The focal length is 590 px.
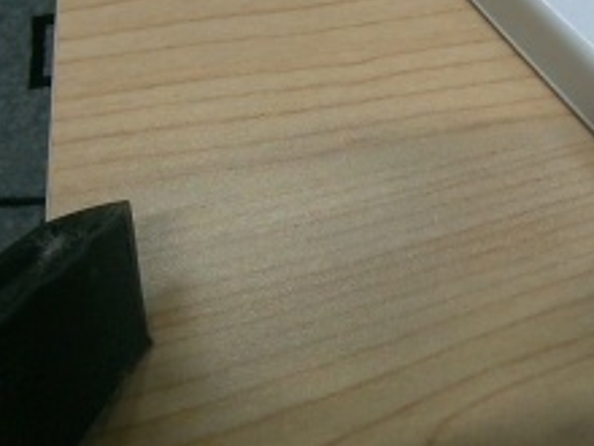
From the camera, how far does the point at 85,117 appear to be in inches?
4.81

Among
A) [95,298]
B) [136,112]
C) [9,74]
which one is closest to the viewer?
[95,298]

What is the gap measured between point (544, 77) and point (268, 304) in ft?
0.237

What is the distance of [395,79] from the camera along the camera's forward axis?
11.8 centimetres

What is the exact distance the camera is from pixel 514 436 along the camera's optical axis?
0.090 m

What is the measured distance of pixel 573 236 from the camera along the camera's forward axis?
0.101 meters

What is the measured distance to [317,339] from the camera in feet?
0.327

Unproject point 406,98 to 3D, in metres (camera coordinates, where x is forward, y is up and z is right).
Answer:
(0.116, 0.025, 0.022)

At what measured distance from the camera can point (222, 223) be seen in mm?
110

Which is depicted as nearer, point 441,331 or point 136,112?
point 441,331

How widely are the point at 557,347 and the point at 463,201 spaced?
3.1 centimetres

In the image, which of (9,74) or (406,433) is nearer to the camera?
(406,433)

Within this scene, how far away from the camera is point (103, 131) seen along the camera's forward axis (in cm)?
12.0

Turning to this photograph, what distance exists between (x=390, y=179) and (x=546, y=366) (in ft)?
0.141

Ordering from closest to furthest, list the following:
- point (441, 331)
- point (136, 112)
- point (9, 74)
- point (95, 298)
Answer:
point (95, 298) → point (441, 331) → point (136, 112) → point (9, 74)

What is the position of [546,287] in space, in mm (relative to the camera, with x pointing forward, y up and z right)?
(98, -11, 44)

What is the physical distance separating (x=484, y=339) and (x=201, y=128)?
0.220 ft

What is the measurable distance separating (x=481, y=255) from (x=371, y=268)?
2.0cm

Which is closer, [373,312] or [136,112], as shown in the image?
[373,312]

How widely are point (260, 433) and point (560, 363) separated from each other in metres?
0.050

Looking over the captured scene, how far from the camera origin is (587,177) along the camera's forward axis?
0.345 ft

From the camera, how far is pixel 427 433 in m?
0.092

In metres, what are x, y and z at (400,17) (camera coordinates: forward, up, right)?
(0.125, 0.045, 0.023)
